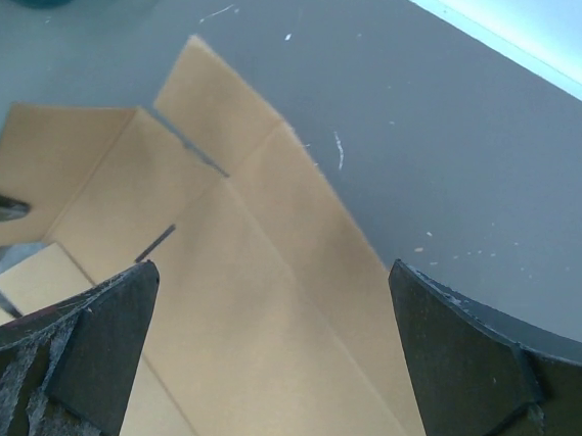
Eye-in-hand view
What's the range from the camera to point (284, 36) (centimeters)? roughly 42.2 centimeters
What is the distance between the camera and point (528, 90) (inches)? roughly 17.4 inches
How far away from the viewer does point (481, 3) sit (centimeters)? roughly 43.9 centimeters
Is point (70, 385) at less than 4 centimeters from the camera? no
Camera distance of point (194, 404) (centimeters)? roughly 33.4 centimeters
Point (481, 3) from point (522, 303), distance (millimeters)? roughly 324 millimeters
